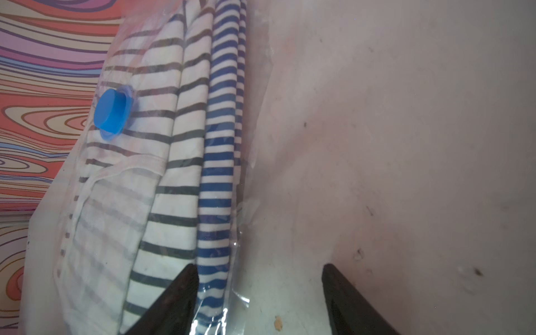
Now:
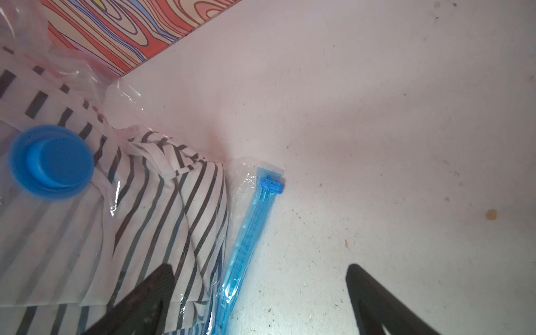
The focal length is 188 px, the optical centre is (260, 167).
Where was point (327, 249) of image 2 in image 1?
out of view
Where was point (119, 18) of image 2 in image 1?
[2, 162]
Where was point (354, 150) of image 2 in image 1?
hidden
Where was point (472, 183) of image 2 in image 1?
[258, 279]
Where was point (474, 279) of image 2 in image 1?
out of view
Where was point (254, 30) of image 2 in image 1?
hidden
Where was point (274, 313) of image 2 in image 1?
out of view
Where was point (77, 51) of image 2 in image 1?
out of view
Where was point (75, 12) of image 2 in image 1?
out of view
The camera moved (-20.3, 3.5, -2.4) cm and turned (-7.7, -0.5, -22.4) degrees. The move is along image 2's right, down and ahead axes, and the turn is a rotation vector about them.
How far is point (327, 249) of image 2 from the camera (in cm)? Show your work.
In image 1: out of view, so can't triangulate
Estimated depth ≈ 20.0 cm
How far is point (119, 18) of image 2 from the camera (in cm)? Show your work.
In image 1: (2, 162)
Lens distortion: small, but non-square pixels can throw off triangulation
Estimated depth ≈ 44.3 cm
